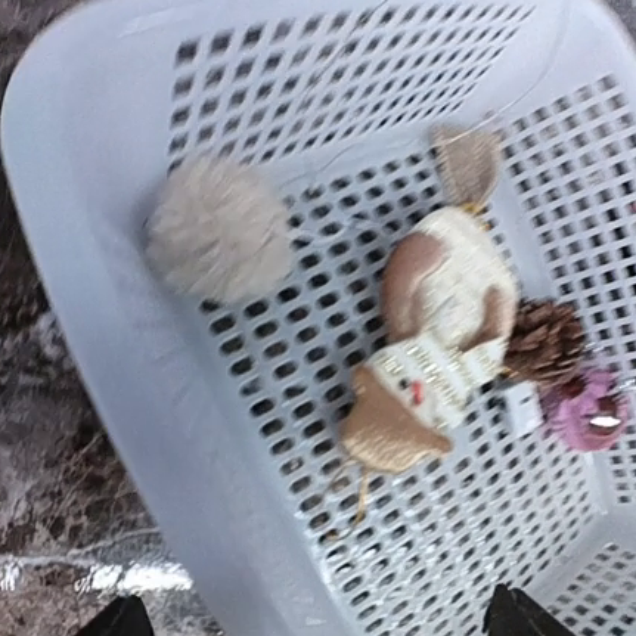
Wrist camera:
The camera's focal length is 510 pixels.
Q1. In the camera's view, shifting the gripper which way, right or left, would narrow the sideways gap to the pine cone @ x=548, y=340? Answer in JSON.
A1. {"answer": "right"}

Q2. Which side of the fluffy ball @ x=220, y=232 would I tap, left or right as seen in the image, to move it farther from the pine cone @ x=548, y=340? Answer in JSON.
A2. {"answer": "right"}

